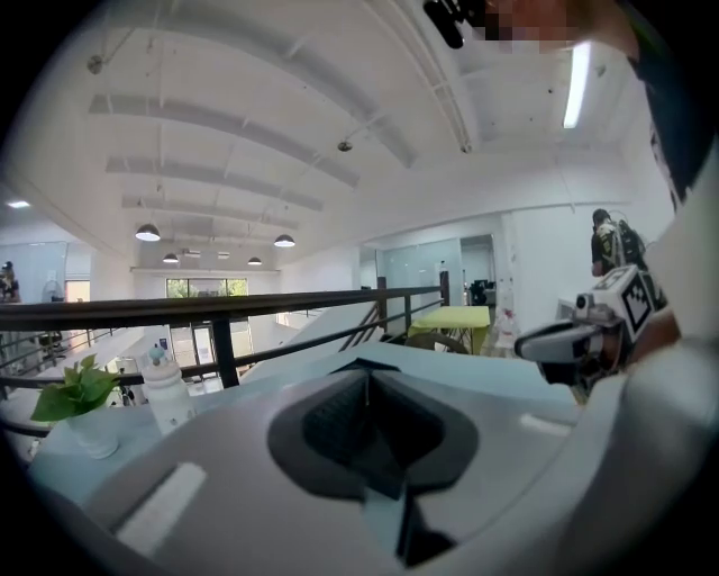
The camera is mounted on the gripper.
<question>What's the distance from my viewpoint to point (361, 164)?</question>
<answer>10.6 ft.</answer>
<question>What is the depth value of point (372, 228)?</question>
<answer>12.4 ft.</answer>
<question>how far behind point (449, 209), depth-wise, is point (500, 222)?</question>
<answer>2.1 ft.</answer>
